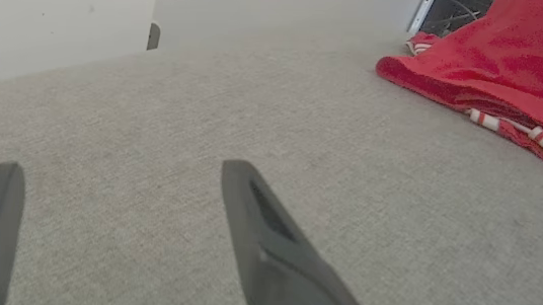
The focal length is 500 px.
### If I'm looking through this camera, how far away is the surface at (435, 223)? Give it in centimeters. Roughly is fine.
Around 27 centimeters.

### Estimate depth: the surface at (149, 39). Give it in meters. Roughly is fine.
The camera is 0.68 meters from the surface at (149, 39).

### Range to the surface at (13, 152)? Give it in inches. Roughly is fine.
It's about 8 inches away.

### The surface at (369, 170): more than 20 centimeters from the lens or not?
yes

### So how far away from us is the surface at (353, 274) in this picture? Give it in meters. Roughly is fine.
Roughly 0.22 meters.

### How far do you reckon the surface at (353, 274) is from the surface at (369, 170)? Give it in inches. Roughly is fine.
Roughly 3 inches in a straight line.

